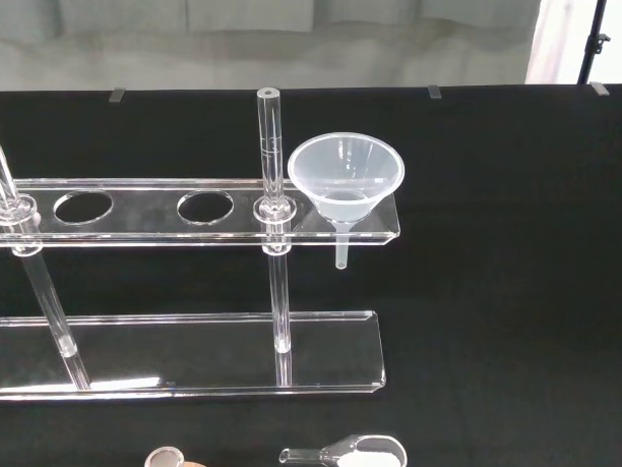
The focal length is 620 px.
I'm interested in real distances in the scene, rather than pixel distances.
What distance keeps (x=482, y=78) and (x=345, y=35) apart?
349 mm

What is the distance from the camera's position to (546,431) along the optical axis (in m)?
0.556

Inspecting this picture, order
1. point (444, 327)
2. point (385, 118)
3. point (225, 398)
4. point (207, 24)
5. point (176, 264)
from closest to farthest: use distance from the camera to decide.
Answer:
1. point (225, 398)
2. point (444, 327)
3. point (176, 264)
4. point (385, 118)
5. point (207, 24)

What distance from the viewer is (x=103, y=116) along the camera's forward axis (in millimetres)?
979

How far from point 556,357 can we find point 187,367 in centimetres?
36.4

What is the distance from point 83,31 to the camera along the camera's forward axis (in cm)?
130.0

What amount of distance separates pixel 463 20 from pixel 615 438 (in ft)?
3.407

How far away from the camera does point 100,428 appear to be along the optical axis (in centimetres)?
56.1

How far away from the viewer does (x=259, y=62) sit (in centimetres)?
138.9

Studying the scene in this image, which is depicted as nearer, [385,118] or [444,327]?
[444,327]

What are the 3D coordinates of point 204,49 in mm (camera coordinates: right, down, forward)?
(-230, -400, 1356)

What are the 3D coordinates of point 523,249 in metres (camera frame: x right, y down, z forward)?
(0.254, 0.019, 0.741)

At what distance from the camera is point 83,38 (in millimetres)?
1311

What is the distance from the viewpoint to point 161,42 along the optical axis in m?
1.335

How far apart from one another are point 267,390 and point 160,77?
3.249ft

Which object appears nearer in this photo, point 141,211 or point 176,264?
point 141,211

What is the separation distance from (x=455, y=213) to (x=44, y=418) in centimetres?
52.0

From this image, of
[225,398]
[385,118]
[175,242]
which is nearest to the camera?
[175,242]

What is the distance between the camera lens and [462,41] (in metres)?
1.395

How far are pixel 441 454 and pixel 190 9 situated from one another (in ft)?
3.479

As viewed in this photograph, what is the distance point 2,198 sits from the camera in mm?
489

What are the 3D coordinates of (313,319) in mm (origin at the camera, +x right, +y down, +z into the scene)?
(3, 91, 655)

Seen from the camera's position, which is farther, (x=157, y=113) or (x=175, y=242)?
(x=157, y=113)
